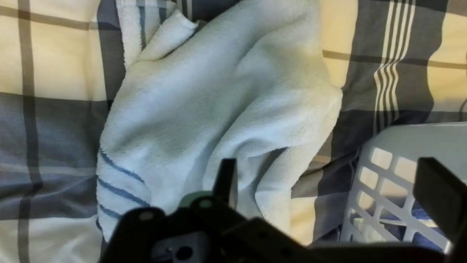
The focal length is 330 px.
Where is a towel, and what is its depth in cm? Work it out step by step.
Location: (228, 94)
Edges: (108, 117), (339, 110)
Size in the image = sqrt((339 - 108)^2 + (117 - 110)^2) = 231 px
True size: about 25.2 cm
Distance = focal length * true size / size in the image = 330 * 25.2 / 231 = 36.0 cm
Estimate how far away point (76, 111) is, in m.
0.345
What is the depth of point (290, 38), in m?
0.368
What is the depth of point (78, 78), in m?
0.342
